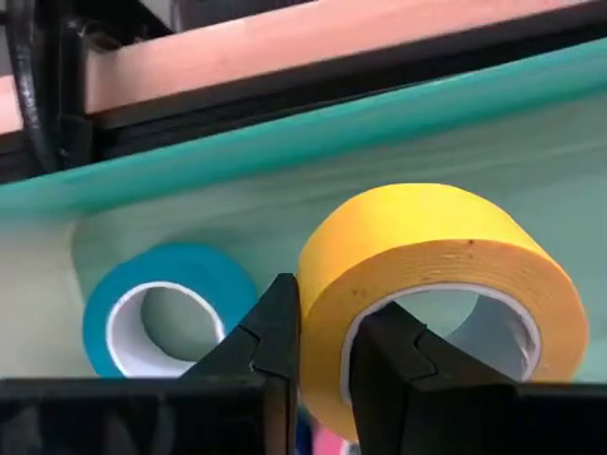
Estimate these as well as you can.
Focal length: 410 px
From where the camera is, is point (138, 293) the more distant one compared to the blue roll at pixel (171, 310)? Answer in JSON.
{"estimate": false}

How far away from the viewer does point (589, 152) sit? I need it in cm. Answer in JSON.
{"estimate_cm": 14.7}

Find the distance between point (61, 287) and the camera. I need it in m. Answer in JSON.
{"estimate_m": 0.165}

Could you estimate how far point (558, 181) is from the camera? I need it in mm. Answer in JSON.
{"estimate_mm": 149}

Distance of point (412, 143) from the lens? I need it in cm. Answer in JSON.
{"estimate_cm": 14.9}

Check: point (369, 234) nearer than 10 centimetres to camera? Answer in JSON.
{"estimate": true}

